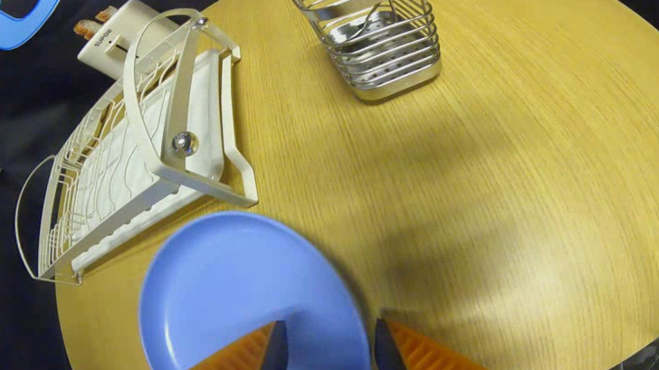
I want to know how far the spot at pixel (113, 202) is from the spot at pixel (147, 79). Use inches.
Answer:
8.7 inches.
distance camera the spot at pixel (133, 237)
Use inches.
Answer:
11.0 inches.
Estimate the real-world distance between the spot at pixel (135, 147) and the spot at pixel (394, 137). Use inches.
Answer:
12.9 inches.
